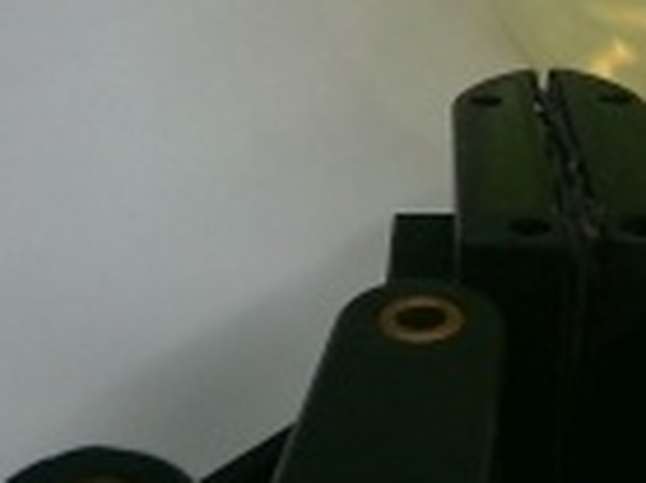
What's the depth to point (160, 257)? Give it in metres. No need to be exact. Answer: 0.17 metres
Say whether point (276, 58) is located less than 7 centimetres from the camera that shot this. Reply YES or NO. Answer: NO
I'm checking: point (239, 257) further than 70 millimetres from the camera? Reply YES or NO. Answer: YES
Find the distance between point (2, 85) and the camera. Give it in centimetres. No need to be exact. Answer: 18 centimetres
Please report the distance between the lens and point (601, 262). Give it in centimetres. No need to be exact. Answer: 8 centimetres
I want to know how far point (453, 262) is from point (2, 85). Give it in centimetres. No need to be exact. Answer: 12 centimetres
